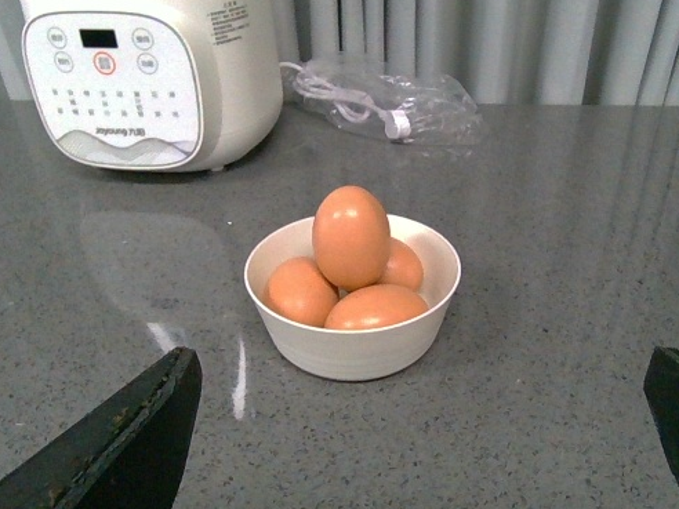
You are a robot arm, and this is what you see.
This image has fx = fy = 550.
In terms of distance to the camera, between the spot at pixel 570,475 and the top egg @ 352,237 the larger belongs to the top egg @ 352,237.
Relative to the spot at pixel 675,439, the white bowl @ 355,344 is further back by 0.172 metres.
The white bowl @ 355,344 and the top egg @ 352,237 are 0.055 metres apart.
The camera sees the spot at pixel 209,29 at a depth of 0.442 metres.
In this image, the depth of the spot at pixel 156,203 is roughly 0.485 metres.
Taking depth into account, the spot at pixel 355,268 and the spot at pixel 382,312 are 0.030 metres apart.
